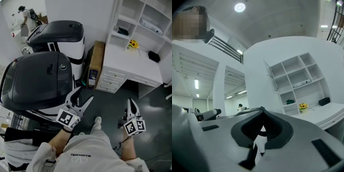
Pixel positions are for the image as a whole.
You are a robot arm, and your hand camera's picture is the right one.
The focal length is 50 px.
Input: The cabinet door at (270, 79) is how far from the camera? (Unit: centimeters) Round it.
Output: About 77 centimeters
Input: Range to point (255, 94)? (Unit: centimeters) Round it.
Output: About 150 centimeters
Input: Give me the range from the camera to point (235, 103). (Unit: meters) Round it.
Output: About 5.68 meters
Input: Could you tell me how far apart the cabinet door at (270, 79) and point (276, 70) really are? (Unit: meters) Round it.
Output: About 0.64 meters
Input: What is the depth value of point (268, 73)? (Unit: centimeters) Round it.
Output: About 80 centimeters
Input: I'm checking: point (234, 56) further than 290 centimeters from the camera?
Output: No
